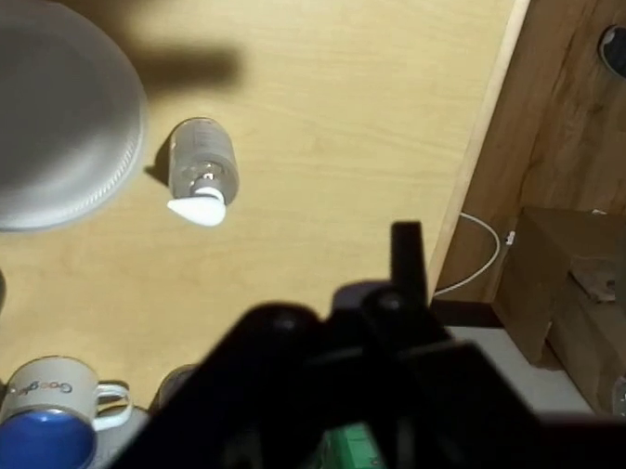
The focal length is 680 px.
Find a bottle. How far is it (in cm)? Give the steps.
Position in the image: (203, 173)
Edges: (169, 172), (237, 172)
Apparent span = 237 - 169 = 68 px
Physical span ≈ 5.6 cm
Depth = focal length · physical span / apparent span = 680 · 5.6 / 68 = 56.0 cm
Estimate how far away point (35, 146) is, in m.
0.612
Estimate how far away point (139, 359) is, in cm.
74.4
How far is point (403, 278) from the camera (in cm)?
13.6
